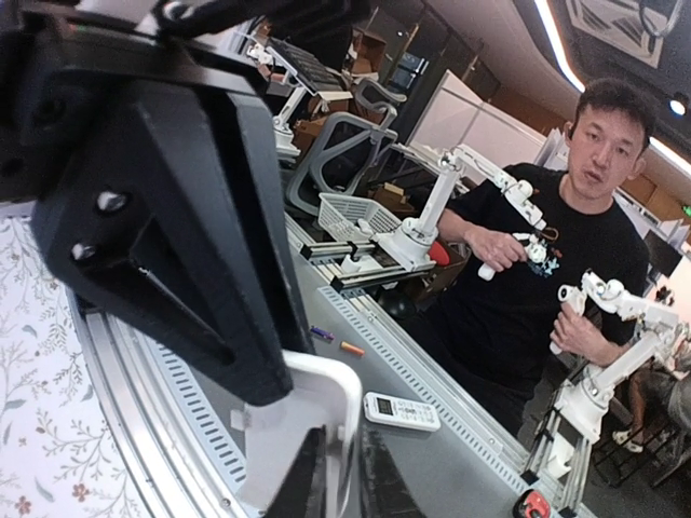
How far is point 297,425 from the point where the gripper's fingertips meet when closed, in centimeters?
1.6

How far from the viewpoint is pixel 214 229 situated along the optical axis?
0.07m

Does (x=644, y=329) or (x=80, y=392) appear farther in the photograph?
(x=644, y=329)

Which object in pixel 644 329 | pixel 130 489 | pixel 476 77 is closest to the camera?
pixel 130 489

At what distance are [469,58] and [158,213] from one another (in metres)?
5.75

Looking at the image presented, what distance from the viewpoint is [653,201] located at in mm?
3790

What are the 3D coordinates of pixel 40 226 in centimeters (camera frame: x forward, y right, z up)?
(7.3, -7.8, 0.7)

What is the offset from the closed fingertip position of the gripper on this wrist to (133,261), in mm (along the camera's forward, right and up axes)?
(1, -60, 50)

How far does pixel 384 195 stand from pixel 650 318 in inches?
102.13

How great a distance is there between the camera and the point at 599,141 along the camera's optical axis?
593mm

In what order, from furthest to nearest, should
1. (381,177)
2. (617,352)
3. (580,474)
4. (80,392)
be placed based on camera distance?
(381,177) → (617,352) → (580,474) → (80,392)

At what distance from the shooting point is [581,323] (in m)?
0.69

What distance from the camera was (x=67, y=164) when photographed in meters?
0.07

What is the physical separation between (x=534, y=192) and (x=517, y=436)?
1.916 ft

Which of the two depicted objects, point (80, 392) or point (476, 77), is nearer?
point (80, 392)

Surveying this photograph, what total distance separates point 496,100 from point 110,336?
19.793ft

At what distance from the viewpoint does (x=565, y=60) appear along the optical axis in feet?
11.30

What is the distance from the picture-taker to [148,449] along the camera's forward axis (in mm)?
319

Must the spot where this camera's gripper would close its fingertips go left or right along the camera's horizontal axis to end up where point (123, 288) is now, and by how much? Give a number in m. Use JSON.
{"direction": "left", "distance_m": 0.058}

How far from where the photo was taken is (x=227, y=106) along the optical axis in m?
0.09

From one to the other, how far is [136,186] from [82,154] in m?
0.01

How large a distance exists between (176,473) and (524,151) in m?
3.99

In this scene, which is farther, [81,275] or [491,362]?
[491,362]

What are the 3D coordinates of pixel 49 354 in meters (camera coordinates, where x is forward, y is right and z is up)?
(0.334, -0.351, -0.121)

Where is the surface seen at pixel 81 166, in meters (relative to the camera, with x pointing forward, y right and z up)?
(0.063, -0.055, 0.018)

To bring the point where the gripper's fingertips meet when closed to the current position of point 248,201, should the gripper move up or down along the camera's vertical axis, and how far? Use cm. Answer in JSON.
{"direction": "up", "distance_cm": 6.6}

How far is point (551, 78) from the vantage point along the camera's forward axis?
13.415 ft
